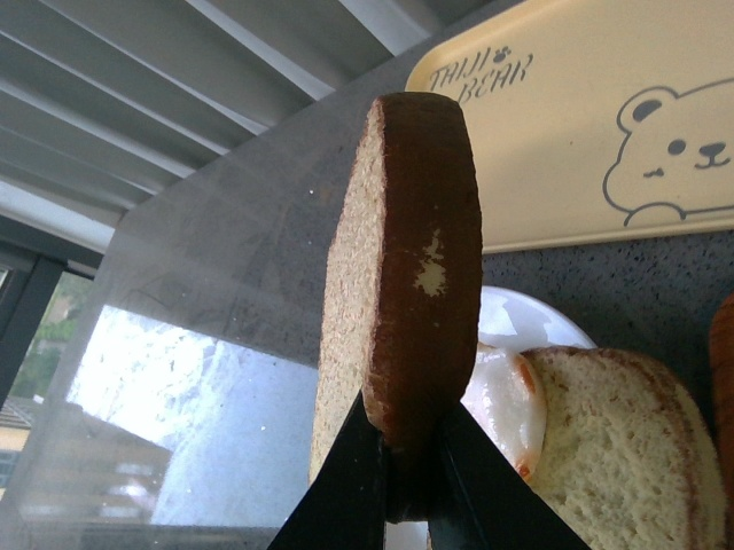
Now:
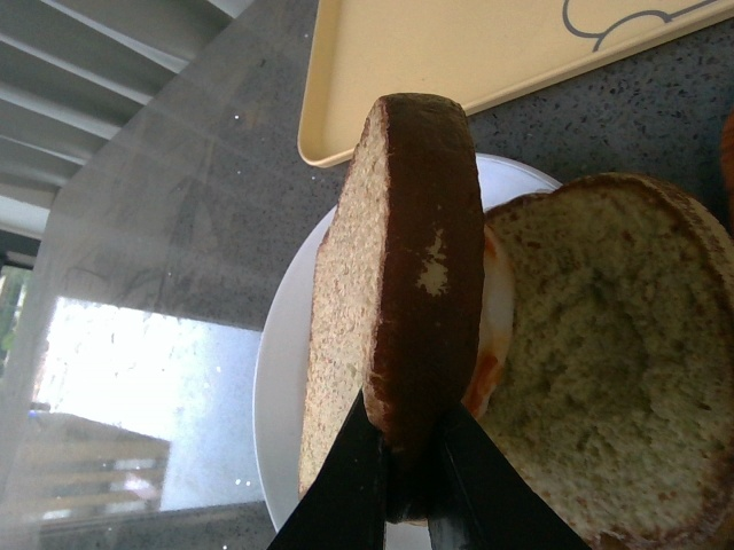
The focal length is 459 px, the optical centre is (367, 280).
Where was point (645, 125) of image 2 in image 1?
[658, 293]
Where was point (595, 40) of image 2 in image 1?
[626, 215]
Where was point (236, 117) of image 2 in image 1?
[311, 192]
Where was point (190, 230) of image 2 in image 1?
[258, 283]
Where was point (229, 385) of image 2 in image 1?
[284, 431]
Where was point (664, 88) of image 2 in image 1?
[676, 267]
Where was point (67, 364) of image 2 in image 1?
[121, 380]
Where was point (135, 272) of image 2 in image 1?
[199, 308]
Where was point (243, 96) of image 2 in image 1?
[319, 174]
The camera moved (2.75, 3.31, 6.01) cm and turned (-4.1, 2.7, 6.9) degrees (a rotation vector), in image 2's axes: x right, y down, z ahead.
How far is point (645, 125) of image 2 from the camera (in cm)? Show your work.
Match in image 1: (658, 293)
Lens distortion: small
With the camera's turn undone = (658, 293) rotated by (4.1, -2.7, -6.9) degrees = (627, 227)
Parallax in y = 227 - 125 = 102 px
Pixels from centre = 227 - 280 = -53 px
Depth = (focal length * move down - pixels from centre * move ahead) / parallax = (459 * 3.31 - (-53) * 6.01) / 102 = (1519.29 - (-318.53)) / 102 = 1837.82 / 102 = 18.0 cm
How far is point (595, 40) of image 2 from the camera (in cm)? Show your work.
Match in image 1: (626, 215)
Lens distortion: small
With the camera's turn undone = (626, 215) rotated by (4.1, -2.7, -6.9) degrees = (590, 154)
Parallax in y = 154 - 40 = 114 px
Pixels from centre = 154 - 280 = -126 px
Depth = (focal length * move down - pixels from centre * move ahead) / parallax = (459 * 3.31 - (-126) * 6.01) / 114 = (1519.29 - (-757.26)) / 114 = 2276.55 / 114 = 20.0 cm
